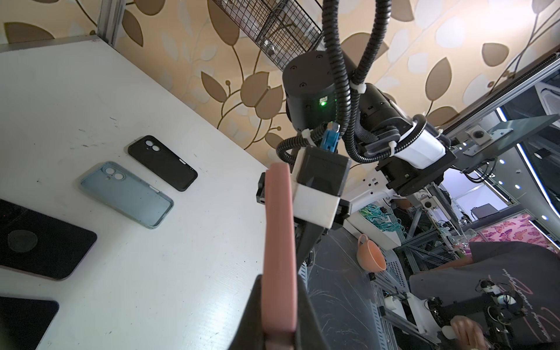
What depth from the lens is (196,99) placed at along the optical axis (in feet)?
2.347

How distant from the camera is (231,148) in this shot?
68.7 centimetres

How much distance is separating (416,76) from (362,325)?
0.758 meters

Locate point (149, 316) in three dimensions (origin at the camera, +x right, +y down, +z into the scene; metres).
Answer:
(-0.211, 0.214, 0.315)

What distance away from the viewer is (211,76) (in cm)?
66.8

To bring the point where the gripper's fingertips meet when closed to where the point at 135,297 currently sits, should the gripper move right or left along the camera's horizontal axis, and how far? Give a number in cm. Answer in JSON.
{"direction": "left", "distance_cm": 23.4}

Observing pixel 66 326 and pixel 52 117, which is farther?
pixel 52 117

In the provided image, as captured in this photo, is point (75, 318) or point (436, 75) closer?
point (75, 318)

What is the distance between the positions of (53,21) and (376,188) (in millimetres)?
852

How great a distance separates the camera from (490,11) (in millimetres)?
503

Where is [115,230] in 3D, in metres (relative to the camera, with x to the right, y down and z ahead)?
(-0.294, 0.092, 0.347)

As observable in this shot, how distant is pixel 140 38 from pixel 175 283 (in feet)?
2.293

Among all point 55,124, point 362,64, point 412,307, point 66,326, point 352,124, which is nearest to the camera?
point 362,64

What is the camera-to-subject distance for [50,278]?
26.9cm

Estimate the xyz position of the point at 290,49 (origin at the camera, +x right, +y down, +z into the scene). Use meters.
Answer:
(0.029, -0.306, 0.504)

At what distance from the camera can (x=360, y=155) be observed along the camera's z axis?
23.6 centimetres

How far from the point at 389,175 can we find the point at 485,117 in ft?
1.662

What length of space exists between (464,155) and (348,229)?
507 mm

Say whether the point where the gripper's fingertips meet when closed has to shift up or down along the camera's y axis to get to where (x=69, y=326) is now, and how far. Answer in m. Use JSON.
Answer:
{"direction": "down", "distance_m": 0.138}

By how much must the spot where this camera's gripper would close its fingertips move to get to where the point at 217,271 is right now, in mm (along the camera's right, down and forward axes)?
(-135, 146, 333)

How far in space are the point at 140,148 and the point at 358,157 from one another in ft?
1.581

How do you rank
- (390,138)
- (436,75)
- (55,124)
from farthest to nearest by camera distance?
(436,75) → (55,124) → (390,138)

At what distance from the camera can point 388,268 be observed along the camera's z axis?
99.7cm

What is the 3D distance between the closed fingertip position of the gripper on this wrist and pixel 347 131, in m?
0.131

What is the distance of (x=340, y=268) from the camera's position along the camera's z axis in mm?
725

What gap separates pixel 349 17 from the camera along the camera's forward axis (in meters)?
0.536
